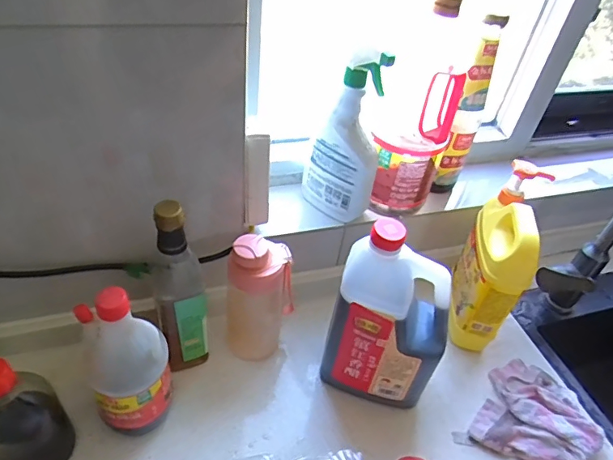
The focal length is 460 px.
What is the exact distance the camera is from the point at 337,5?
101.1 centimetres

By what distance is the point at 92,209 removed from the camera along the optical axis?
56.8 cm

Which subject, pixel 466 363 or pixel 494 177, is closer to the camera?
pixel 466 363

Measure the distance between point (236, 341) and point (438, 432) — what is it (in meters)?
0.29

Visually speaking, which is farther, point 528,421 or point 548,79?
point 548,79

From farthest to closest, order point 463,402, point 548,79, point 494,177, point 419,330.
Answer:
point 494,177 → point 548,79 → point 463,402 → point 419,330

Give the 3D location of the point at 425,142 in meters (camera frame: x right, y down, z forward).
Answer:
(0.159, -0.117, 0.620)

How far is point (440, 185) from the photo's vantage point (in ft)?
2.45

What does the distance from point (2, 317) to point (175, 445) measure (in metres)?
0.27

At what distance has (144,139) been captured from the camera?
0.58 meters

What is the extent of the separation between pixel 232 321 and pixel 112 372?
6.83 inches

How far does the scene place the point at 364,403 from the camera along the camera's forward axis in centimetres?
61.9

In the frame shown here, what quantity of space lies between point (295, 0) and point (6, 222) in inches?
30.34

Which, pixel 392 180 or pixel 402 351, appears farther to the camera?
pixel 392 180

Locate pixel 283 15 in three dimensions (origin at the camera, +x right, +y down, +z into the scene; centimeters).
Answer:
(-5.2, -47.4, 102.9)

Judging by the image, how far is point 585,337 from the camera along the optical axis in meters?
1.05

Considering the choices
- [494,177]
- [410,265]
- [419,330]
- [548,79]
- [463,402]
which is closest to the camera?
[410,265]

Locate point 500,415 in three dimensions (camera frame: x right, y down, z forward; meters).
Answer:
(0.260, 0.249, 0.623)

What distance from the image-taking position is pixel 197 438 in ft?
1.88

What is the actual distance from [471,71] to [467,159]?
0.27 m

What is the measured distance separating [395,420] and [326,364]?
0.12m

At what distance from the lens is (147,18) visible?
38.22 inches

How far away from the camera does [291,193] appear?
73.1 centimetres
